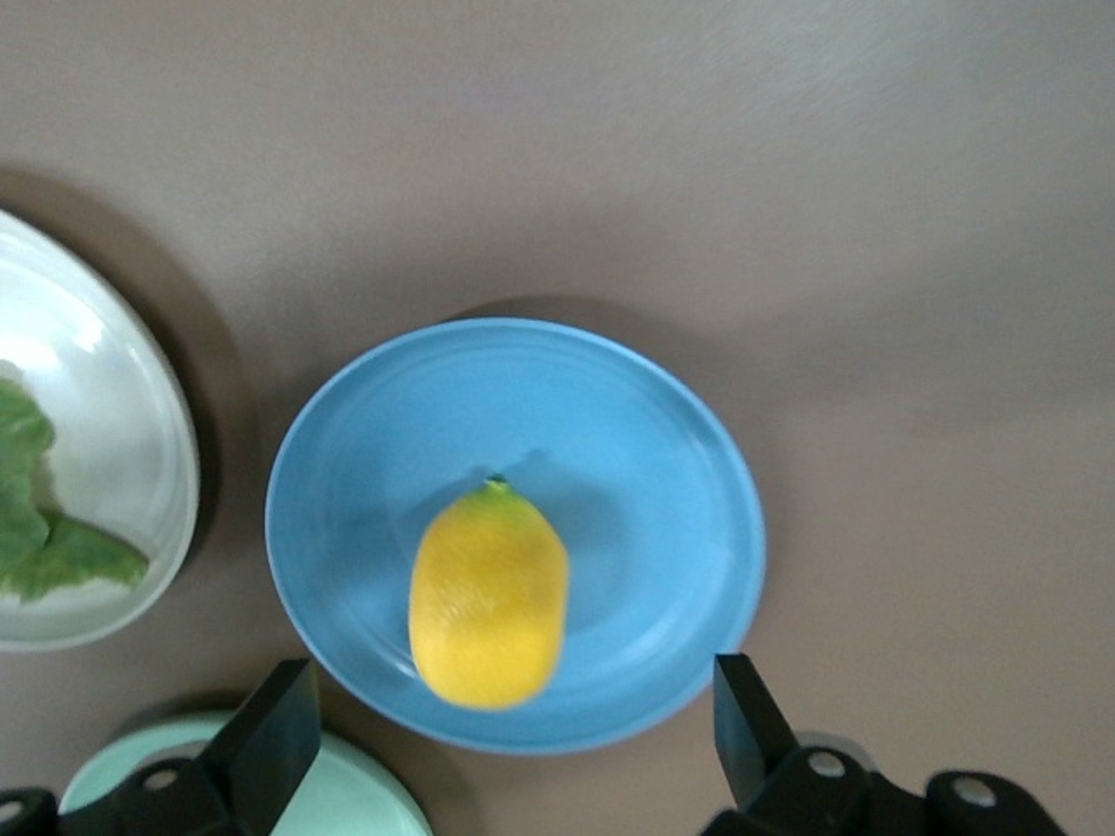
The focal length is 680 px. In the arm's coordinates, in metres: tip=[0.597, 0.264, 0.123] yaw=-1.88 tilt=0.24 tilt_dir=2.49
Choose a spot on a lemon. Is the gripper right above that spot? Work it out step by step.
Lemon: at (488, 591)
Going straight down, the gripper lands at: (555, 472)
Error right in the picture ≈ -0.019 m
Error up in the picture ≈ -0.020 m
Picture right, in the arm's axes = (cos(yaw), sin(yaw)) = (cos(-1.88), sin(-1.88)) = (-0.304, -0.953)
Picture up, in the arm's axes = (-sin(yaw), cos(yaw)) = (0.953, -0.304)
Move = error right * picture right + error up * picture up = -0.019 * (-0.304, -0.953) + (-0.020) * (0.953, -0.304) = (-0.013, 0.024) m
Target = tip + move = (0.597, 0.264) + (-0.013, 0.024) = (0.584, 0.288) m
Length of the move = sqrt((-0.013)^2 + 0.024^2) = 0.027 m
Lined up (within 0.02 m)? 0.027 >= 0.02, so no
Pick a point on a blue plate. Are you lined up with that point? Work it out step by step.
Blue plate: at (645, 486)
Going straight down, the gripper lands at: (555, 472)
Error right in the picture ≈ 0.036 m
Error up in the picture ≈ -0.005 m
Picture right, in the arm's axes = (cos(yaw), sin(yaw)) = (cos(-1.88), sin(-1.88)) = (-0.304, -0.953)
Picture up, in the arm's axes = (-sin(yaw), cos(yaw)) = (0.953, -0.304)
Move = error right * picture right + error up * picture up = 0.036 * (-0.304, -0.953) + (-0.005) * (0.953, -0.304) = (-0.016, -0.033) m
Target = tip + move = (0.597, 0.264) + (-0.016, -0.033) = (0.581, 0.231) m
Length of the move = sqrt((-0.016)^2 + (-0.033)^2) = 0.037 m
Lined up (within 0.02 m)? 0.037 >= 0.02, so no
